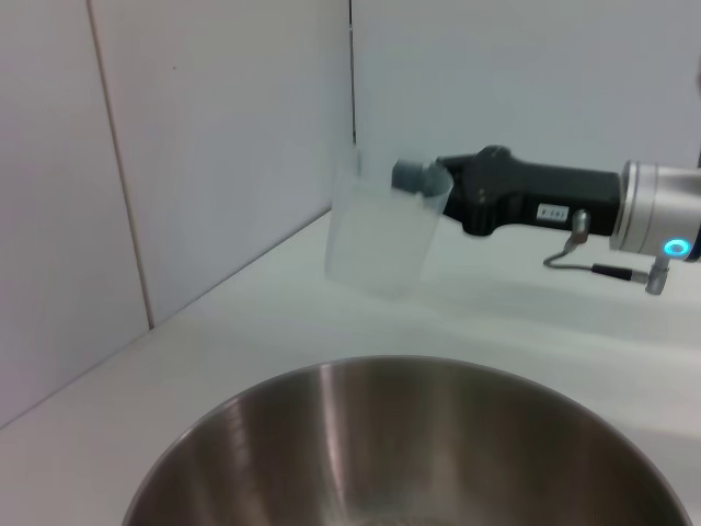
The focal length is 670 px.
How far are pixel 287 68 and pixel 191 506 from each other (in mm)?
497

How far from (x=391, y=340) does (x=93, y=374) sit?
0.778ft

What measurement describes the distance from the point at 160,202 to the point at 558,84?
0.440 m

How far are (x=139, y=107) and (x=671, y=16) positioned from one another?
1.682 feet

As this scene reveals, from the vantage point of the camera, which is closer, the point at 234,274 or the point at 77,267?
the point at 77,267

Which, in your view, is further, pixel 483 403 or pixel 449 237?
pixel 449 237

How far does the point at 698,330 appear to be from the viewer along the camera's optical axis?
0.526 m

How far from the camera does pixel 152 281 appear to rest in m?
0.572

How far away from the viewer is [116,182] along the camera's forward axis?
0.517m

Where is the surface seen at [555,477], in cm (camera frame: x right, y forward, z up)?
(10.8, 34.2, -10.8)

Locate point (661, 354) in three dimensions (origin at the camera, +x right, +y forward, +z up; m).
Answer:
(0.236, 0.502, -0.066)

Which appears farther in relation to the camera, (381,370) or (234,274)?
(234,274)

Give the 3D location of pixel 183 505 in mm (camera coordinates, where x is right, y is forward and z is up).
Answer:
(-71, 301, -108)

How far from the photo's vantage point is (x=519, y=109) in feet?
2.471

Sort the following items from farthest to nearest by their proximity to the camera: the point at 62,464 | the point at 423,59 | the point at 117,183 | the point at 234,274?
the point at 423,59 > the point at 234,274 > the point at 117,183 > the point at 62,464

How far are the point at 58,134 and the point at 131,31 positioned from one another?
10.0 cm

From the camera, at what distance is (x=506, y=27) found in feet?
2.380

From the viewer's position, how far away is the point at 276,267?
681mm

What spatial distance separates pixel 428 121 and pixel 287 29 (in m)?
0.217

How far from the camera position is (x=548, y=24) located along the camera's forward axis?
0.705 m

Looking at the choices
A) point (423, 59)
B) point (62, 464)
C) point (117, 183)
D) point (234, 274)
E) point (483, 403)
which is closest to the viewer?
point (483, 403)

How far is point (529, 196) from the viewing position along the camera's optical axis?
0.414 meters

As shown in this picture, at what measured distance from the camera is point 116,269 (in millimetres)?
535
